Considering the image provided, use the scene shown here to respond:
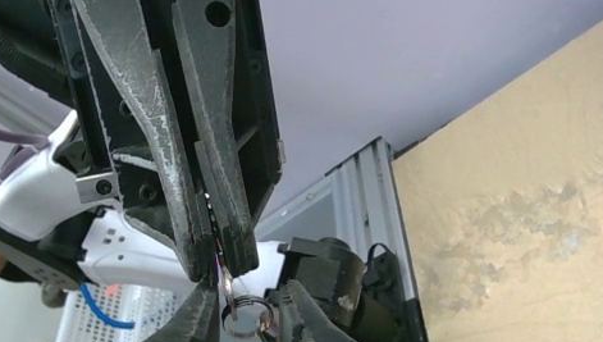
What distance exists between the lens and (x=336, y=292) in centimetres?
46.8

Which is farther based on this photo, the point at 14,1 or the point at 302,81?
the point at 302,81

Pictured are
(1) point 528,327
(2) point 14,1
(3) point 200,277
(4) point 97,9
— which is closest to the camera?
(3) point 200,277

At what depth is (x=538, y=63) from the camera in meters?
0.689

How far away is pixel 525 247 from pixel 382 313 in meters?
0.142

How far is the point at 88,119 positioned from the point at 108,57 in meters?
0.047

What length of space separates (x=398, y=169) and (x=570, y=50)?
0.221 m

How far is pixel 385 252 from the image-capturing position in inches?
24.51

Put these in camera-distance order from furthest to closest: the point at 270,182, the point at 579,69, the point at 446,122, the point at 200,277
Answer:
the point at 446,122
the point at 579,69
the point at 270,182
the point at 200,277

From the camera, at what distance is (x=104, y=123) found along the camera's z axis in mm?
188

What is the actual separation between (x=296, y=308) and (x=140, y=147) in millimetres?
95

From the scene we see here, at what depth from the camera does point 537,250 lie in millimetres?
503

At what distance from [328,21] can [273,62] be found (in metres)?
0.082

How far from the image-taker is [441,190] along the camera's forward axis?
635 mm

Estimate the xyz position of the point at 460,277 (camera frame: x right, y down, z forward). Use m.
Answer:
(0.154, 0.104, 0.547)

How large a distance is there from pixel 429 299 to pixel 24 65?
0.430m

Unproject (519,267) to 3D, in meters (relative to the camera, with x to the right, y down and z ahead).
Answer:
(0.194, 0.087, 0.508)

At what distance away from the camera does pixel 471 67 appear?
69.1cm

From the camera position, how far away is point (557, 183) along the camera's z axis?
1.744 ft

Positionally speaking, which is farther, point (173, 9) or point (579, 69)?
point (579, 69)

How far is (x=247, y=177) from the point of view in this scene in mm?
202

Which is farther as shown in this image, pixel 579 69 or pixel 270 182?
pixel 579 69

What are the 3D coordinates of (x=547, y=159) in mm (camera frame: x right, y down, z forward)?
(234, -9, 556)
